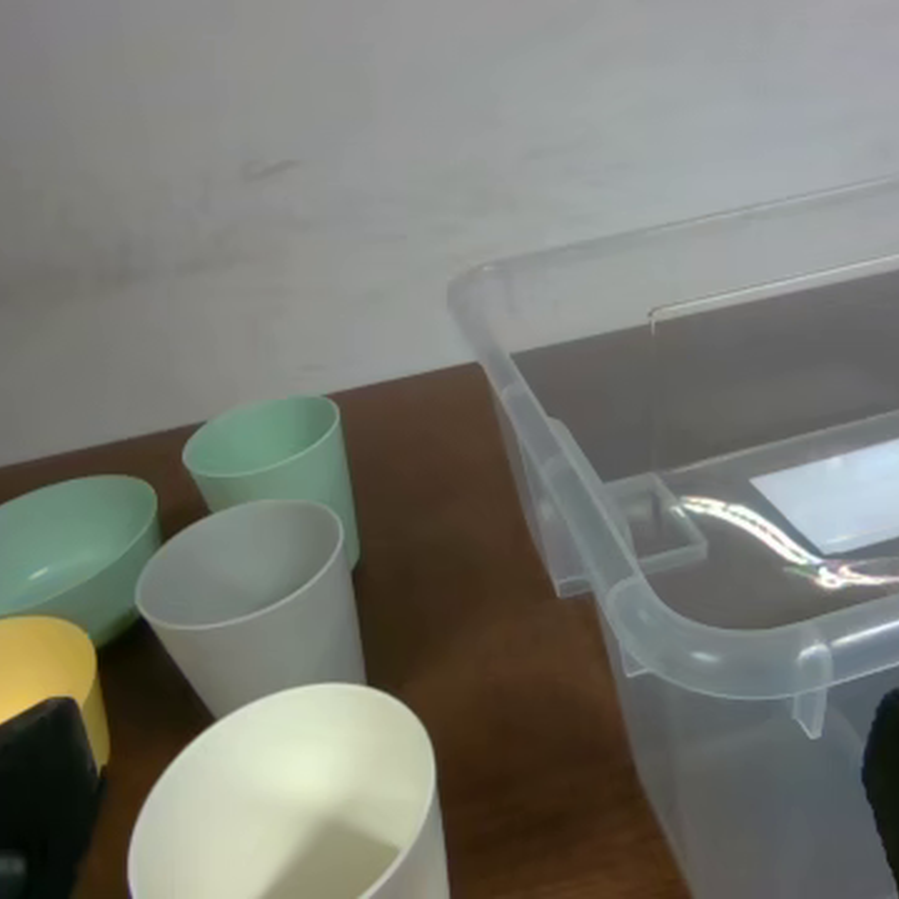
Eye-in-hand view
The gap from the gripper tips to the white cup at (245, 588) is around 257 millimetres.
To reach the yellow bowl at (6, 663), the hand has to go left.
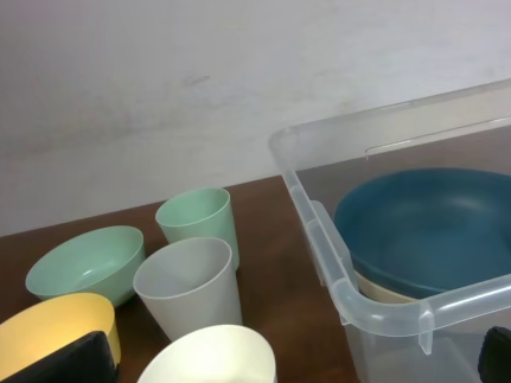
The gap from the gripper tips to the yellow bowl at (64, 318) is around 328 millimetres.
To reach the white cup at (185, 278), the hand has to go left.
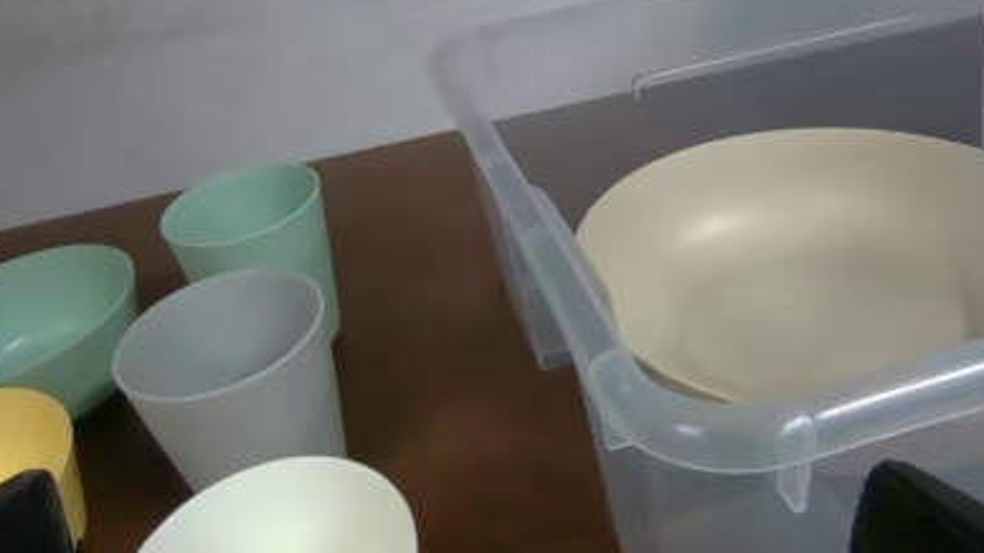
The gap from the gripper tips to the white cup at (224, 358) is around 258 millimetres.
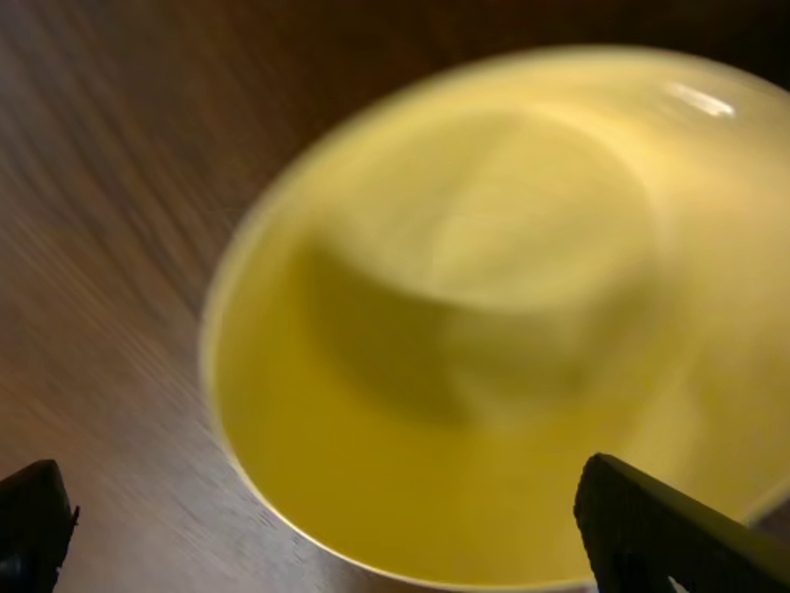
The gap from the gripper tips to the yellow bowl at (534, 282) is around 78 millimetres.
